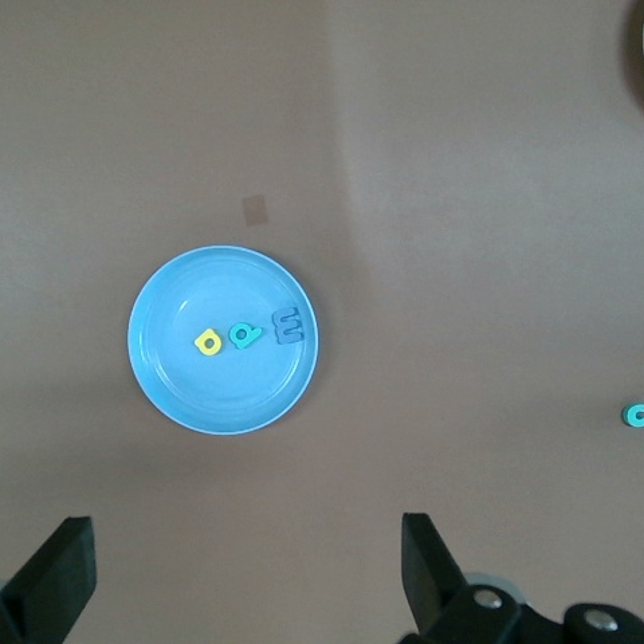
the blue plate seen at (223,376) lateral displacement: 2.2 in left
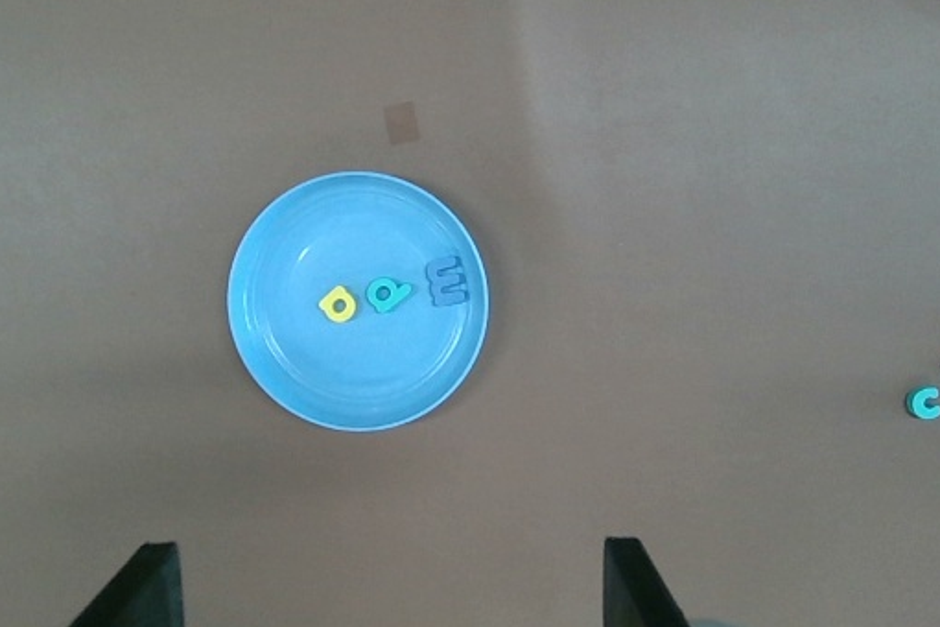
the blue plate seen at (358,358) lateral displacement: 2.2 in left
